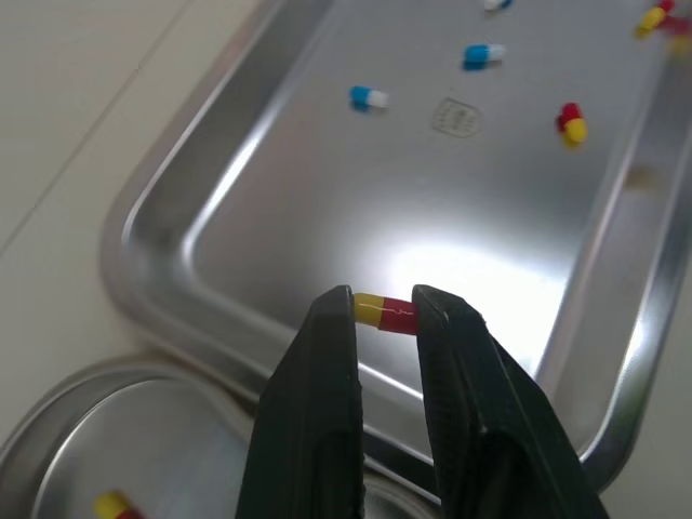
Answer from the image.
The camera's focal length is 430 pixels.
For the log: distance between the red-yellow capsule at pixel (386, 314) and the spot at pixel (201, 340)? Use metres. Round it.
roughly 0.10 metres
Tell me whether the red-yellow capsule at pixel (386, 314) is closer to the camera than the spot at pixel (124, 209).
yes
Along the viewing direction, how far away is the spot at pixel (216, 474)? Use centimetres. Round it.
roughly 16 centimetres
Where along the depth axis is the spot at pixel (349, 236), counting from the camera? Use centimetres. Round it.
roughly 20 centimetres
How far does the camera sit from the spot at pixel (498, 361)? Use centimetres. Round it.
roughly 7 centimetres
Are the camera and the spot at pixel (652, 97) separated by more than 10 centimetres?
yes
